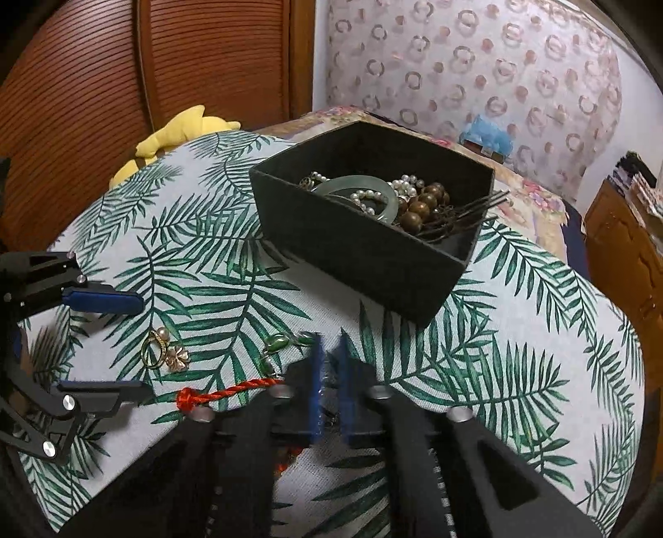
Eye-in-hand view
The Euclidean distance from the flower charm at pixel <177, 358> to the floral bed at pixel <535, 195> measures 52 inches.
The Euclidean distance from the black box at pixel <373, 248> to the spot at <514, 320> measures 5 inches.
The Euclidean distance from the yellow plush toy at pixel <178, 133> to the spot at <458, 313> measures 27 inches.
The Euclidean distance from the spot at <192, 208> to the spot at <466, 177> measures 9 inches.
